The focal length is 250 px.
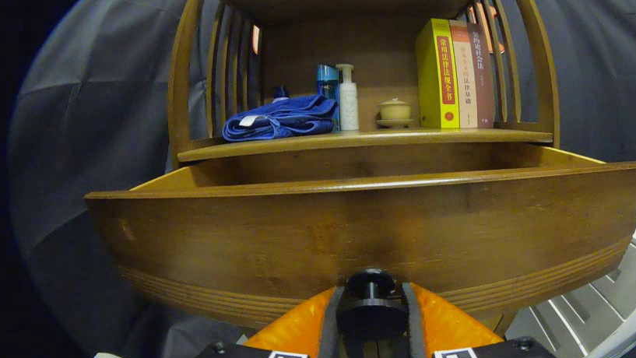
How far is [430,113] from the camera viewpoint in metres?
0.511

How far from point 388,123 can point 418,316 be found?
547 mm

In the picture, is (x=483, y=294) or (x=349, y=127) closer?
(x=483, y=294)

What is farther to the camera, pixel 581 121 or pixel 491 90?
pixel 581 121

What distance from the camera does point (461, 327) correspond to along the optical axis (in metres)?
0.078

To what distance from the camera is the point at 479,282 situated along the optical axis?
13.6cm

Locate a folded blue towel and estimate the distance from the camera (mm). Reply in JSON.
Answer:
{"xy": [282, 117], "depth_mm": 421}

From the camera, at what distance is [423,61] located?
513 mm

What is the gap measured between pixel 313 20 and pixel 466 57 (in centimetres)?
45.2

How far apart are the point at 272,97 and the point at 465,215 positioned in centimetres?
66.5

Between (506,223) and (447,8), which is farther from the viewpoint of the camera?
(447,8)

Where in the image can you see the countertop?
(368, 139)

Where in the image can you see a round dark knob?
(372,302)

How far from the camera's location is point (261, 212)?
0.482 feet

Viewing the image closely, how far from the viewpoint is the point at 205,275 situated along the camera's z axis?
174 millimetres

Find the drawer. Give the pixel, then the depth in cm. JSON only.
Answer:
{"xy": [368, 236], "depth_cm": 13.9}

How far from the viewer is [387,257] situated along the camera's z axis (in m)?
0.141

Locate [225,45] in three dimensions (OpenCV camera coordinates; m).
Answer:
(-0.236, -0.342, 0.469)

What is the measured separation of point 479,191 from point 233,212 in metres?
0.148

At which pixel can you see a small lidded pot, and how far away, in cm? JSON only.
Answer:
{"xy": [395, 110], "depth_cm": 55.3}

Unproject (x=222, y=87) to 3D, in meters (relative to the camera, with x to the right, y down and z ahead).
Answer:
(-0.225, -0.227, 0.496)

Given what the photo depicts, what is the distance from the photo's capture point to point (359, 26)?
58.1 cm
